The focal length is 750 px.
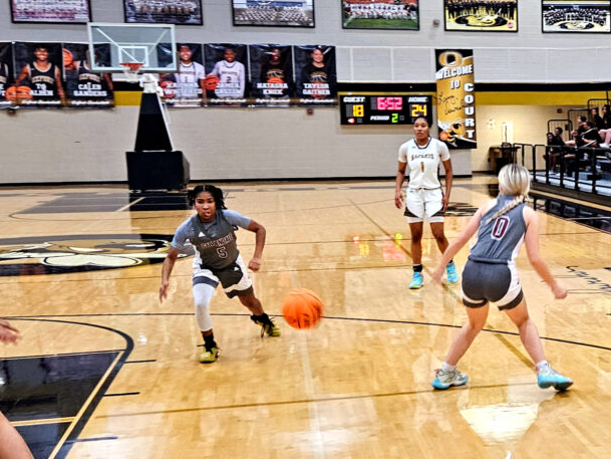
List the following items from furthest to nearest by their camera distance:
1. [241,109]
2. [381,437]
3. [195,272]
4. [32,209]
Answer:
[241,109] → [32,209] → [195,272] → [381,437]

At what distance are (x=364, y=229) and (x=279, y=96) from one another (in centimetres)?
1292

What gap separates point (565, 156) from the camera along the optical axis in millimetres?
18395

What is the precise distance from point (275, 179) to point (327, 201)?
7529 millimetres

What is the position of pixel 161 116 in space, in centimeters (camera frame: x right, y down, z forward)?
(-393, -309, 2065)

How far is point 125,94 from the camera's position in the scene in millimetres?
24446

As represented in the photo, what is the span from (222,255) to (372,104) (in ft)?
67.0

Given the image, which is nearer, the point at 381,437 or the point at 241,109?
the point at 381,437

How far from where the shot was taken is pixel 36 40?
77.9 feet

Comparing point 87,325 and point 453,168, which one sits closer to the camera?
point 87,325

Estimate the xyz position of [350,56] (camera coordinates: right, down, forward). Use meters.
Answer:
(1.49, -5.69, 24.86)

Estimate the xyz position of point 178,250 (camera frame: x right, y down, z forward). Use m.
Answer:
(-0.91, 0.15, 5.40)

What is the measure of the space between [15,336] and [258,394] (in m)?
2.14

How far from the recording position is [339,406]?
4.41m

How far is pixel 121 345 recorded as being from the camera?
19.5 ft

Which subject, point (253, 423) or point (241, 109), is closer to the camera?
point (253, 423)

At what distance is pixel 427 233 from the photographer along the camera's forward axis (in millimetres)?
11866

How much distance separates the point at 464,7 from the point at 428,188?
19326mm

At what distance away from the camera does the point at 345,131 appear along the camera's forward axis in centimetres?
2546

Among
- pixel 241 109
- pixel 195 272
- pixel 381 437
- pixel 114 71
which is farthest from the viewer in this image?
pixel 241 109

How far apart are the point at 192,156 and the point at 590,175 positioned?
13.1 meters

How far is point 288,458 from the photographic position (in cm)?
370

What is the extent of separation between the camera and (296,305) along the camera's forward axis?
5429mm
